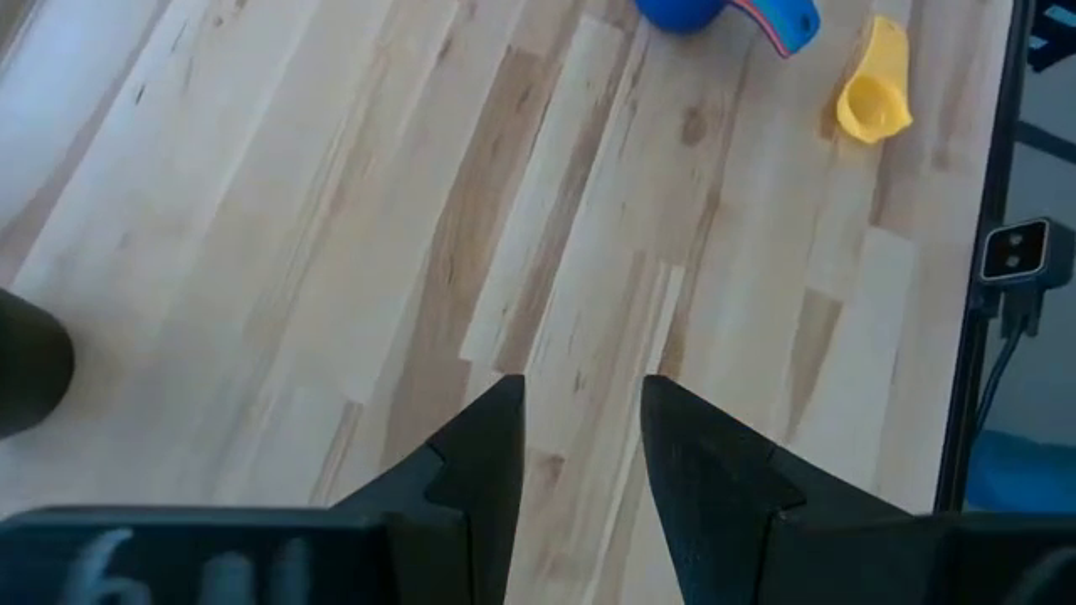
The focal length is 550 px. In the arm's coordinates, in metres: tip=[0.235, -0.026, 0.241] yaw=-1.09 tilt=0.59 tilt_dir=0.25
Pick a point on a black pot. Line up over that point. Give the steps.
Black pot: at (36, 341)
Where the gripper would land: (500, 421)
Error right in the picture ≈ -0.253 m
Error up in the picture ≈ 0.040 m
Picture right, in the arm's axes = (cos(yaw), sin(yaw)) = (cos(-1.09), sin(-1.09)) = (0.462, -0.887)
Picture up, in the arm's axes = (-sin(yaw), cos(yaw)) = (0.887, 0.462)
Move = error right × picture right + error up × picture up = -0.253 × (0.462, -0.887) + 0.040 × (0.887, 0.462) = (-0.081, 0.243) m
Goal = tip + move = (0.235, -0.026) + (-0.081, 0.243) = (0.154, 0.217) m
Length of the move = √((-0.081)² + 0.243²) = 0.256 m
Lined up before the move (within 0.02 m)? 0.256 ≥ 0.02, so no
